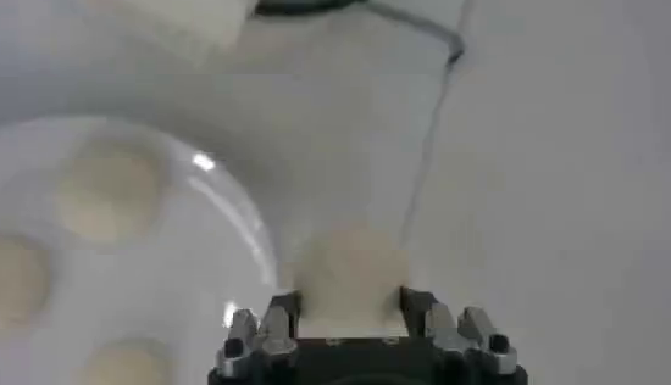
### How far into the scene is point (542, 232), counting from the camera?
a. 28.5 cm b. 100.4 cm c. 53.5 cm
c.

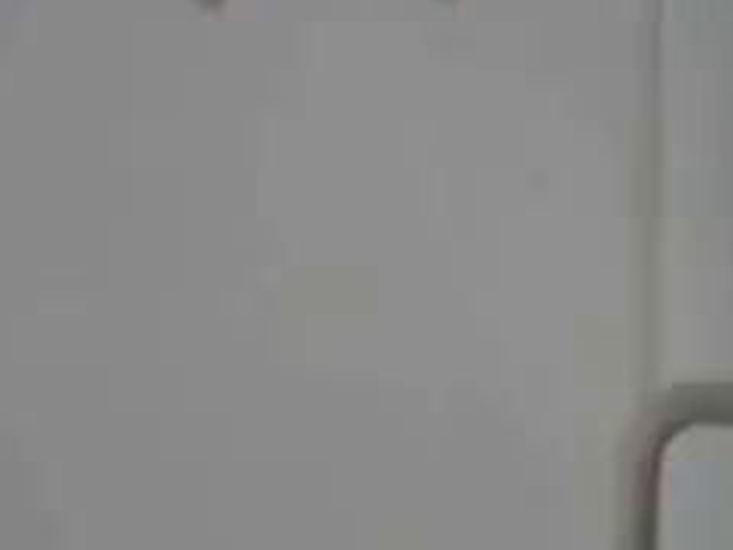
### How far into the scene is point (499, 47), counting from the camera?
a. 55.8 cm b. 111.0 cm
a.

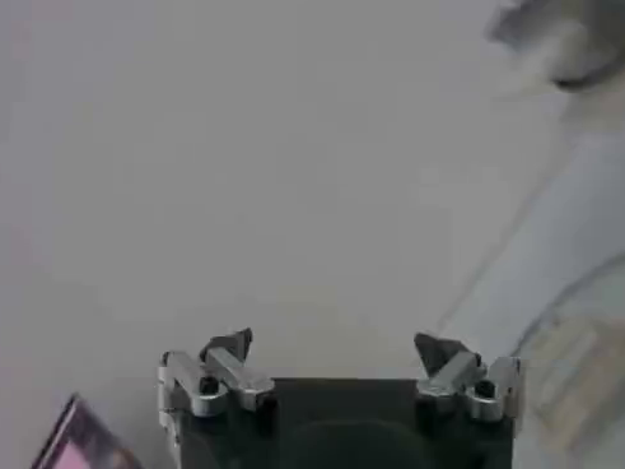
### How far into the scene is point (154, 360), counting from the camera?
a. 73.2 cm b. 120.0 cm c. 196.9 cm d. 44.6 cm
a.

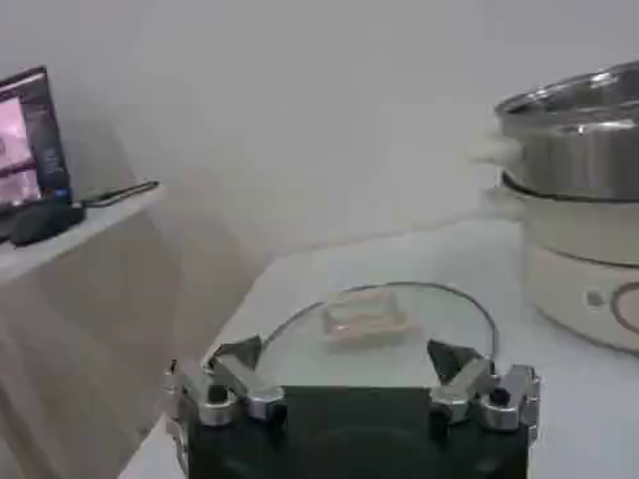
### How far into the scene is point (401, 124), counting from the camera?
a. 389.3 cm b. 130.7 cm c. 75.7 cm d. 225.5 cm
c.

